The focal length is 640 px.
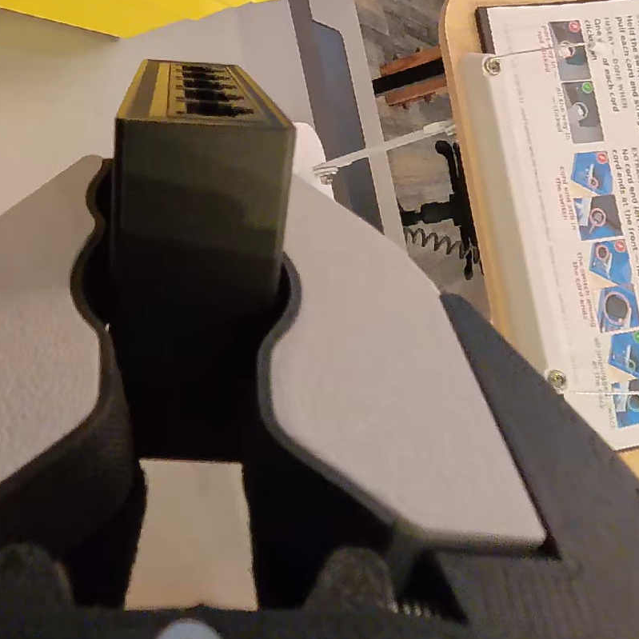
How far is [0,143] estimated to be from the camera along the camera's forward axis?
275 millimetres

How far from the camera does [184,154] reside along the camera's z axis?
8.0 cm

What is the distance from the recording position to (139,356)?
92 millimetres

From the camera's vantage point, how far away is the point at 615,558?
0.237ft

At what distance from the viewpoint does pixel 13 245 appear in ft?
0.30

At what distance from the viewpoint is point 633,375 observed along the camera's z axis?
0.46 metres

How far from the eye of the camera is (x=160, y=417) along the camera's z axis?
0.10 metres

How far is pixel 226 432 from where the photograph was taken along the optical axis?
0.10 m

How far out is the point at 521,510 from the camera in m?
0.07
